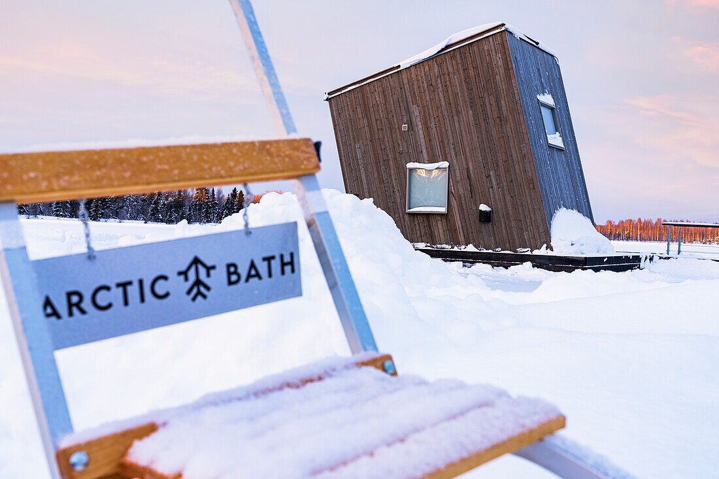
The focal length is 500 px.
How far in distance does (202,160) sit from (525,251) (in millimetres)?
8684

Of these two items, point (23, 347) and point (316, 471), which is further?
point (23, 347)

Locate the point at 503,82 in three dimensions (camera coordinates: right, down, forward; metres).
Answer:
(2.60, -2.83, 9.01)

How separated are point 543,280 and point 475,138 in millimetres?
3117

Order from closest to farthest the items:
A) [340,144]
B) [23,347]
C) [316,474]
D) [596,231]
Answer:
[316,474]
[23,347]
[596,231]
[340,144]

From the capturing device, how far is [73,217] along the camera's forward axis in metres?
10.4

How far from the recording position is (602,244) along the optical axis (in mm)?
9328

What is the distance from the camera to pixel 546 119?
978cm

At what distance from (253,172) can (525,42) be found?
31.7 ft

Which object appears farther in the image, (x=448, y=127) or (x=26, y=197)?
(x=448, y=127)

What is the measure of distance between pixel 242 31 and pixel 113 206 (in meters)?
10.2

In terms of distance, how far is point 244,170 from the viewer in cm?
133

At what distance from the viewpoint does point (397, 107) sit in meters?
10.6

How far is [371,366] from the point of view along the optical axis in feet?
4.45

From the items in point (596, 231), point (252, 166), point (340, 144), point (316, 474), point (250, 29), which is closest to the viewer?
point (316, 474)

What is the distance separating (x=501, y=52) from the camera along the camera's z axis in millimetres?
8977

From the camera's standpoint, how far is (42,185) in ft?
3.61

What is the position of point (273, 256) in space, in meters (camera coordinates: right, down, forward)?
(-0.26, 0.05, 1.53)

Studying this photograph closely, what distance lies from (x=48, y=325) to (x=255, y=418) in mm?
595

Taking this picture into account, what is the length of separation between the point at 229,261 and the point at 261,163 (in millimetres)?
303

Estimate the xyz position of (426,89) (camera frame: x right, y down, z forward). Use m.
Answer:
(1.36, -3.05, 10.12)

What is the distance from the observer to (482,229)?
9742 millimetres

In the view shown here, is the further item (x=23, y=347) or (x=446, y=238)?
(x=446, y=238)
